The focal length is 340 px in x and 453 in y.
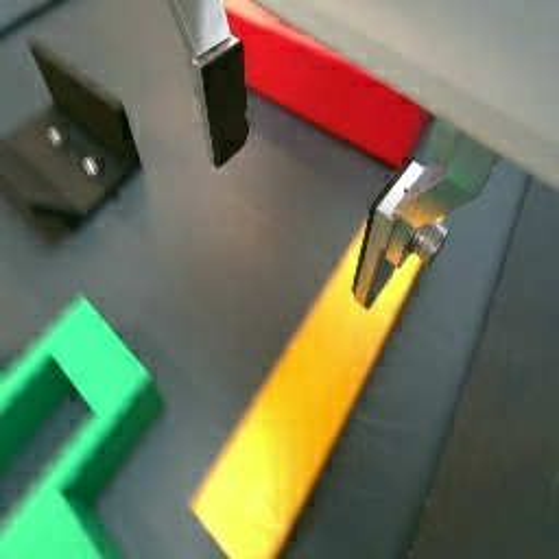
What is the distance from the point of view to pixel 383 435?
0.19 m

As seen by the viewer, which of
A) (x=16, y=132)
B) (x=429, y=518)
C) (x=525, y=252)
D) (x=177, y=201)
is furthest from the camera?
(x=16, y=132)

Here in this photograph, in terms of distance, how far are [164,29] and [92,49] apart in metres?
0.08

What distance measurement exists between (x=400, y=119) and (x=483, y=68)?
225 mm

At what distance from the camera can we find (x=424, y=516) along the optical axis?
16.7 cm

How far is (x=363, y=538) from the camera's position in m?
0.17

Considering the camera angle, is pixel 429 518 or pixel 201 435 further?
pixel 201 435

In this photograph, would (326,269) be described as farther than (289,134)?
No

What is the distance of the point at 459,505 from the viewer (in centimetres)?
15.8

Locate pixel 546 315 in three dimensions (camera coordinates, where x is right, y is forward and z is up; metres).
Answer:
(0.152, 0.187, -0.015)

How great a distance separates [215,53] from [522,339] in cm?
19.7

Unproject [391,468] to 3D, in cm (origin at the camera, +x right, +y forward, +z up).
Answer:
(6.5, 18.6, -7.8)

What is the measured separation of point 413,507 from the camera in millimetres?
177

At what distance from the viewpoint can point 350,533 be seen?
0.566 feet

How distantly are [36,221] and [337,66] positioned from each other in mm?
255

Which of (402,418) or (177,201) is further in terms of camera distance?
(177,201)

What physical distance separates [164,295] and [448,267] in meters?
0.20

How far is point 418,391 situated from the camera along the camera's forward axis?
20.4 centimetres

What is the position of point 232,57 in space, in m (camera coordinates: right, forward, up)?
(-0.019, 0.159, 0.078)

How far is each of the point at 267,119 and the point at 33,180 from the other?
0.20 metres

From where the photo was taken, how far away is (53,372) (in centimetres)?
19.1

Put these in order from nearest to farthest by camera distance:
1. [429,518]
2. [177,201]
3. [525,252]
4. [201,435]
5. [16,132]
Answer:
1. [429,518]
2. [201,435]
3. [525,252]
4. [177,201]
5. [16,132]

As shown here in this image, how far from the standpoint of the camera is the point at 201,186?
28.0 centimetres
